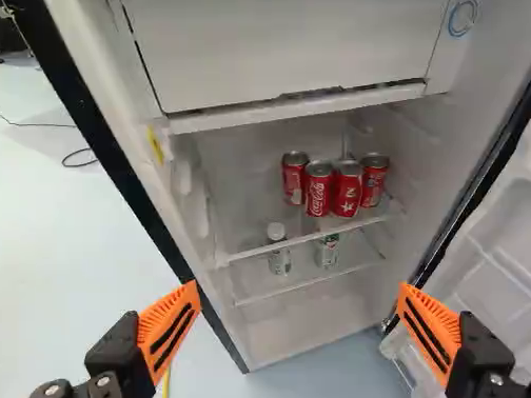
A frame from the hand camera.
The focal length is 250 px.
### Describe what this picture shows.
Two orange and black gripper fingers point towards an open white fridge with four red drink cans on one shelf and two bottle-like containers on the shelf below.

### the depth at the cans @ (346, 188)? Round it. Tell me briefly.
Roughly 47 centimeters.

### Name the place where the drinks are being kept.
On the shelves of an open fridge

